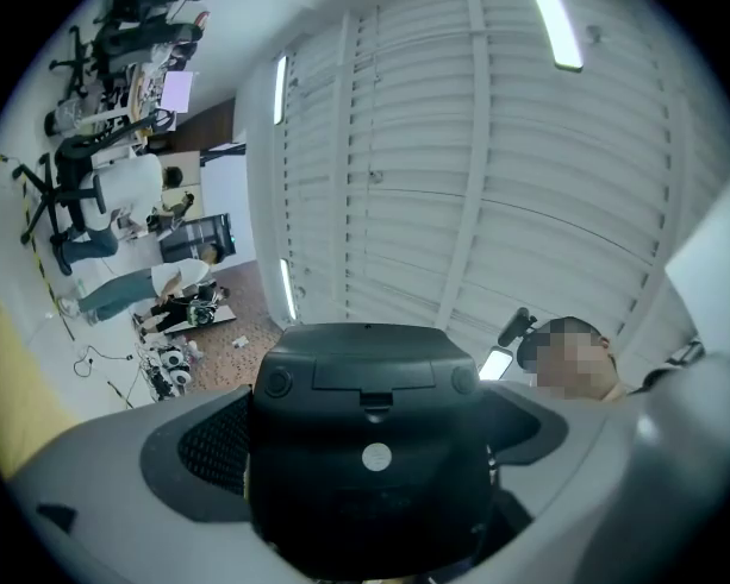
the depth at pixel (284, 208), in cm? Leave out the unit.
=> 292.8
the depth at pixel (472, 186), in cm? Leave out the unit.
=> 113.6
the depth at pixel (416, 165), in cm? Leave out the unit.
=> 144.9
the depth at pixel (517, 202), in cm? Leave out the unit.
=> 105.7
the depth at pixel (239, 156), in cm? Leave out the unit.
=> 427.8
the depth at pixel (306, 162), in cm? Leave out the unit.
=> 227.6
